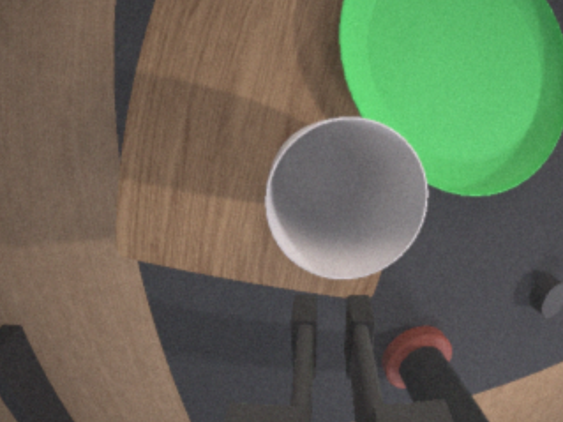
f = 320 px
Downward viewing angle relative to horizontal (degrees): 75
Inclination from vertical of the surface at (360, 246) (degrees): 2
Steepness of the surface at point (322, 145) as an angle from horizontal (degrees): 1
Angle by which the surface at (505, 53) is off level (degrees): 0
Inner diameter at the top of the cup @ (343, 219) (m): 0.092
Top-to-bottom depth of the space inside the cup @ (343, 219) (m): 0.115
